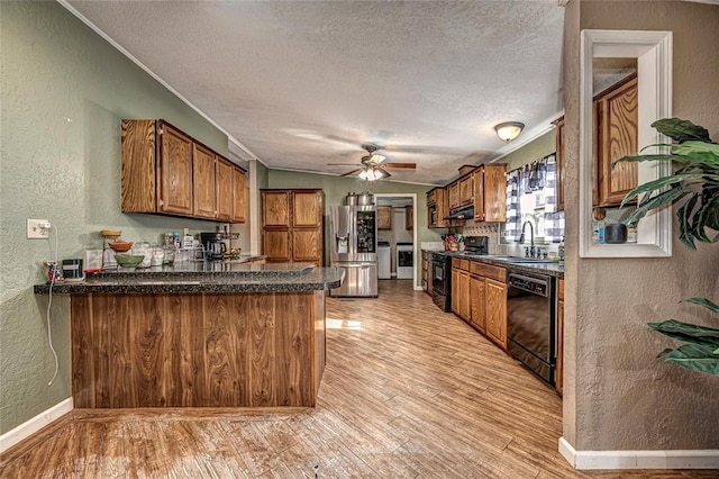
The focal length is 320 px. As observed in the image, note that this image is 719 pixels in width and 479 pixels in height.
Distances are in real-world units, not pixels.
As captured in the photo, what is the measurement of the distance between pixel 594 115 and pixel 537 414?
2.07 m

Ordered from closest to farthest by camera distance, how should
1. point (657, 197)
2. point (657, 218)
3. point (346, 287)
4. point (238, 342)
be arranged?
point (657, 197), point (657, 218), point (238, 342), point (346, 287)

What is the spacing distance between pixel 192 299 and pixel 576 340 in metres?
2.21

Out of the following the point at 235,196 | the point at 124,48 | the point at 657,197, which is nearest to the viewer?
the point at 657,197

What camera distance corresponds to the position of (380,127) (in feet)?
12.6

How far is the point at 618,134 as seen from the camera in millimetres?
2096

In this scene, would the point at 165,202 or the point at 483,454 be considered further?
the point at 165,202

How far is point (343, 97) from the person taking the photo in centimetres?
307

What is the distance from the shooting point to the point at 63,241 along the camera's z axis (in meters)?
2.08

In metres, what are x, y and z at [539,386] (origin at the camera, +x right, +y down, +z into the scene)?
(1.36, 1.11, 2.44)

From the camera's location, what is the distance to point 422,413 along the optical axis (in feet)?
6.79

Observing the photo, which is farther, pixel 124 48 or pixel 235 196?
pixel 235 196

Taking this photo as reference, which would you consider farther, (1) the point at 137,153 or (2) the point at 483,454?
(1) the point at 137,153

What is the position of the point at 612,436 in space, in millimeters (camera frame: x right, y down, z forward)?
(1256, 978, 1596)

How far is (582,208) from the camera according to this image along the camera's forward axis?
1566 millimetres

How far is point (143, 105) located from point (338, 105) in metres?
1.75

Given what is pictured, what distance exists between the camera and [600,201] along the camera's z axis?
7.46 ft

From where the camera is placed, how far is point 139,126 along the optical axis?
2.56 m

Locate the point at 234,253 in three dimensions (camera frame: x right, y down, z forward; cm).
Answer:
(-168, 19, 431)

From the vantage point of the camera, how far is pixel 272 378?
211 centimetres

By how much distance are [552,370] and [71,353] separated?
10.9 ft

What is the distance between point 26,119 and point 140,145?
0.73m

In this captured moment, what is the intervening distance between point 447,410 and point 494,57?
8.06 ft
